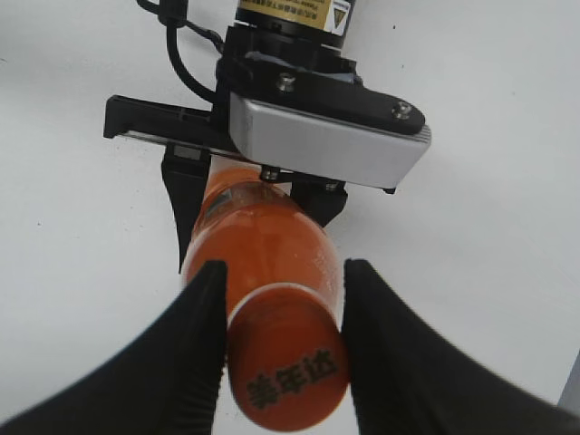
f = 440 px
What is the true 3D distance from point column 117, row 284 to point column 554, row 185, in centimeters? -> 35.5
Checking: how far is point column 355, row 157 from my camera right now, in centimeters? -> 14.9
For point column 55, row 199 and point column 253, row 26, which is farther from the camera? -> point column 55, row 199
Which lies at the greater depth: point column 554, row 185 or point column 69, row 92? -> point column 554, row 185
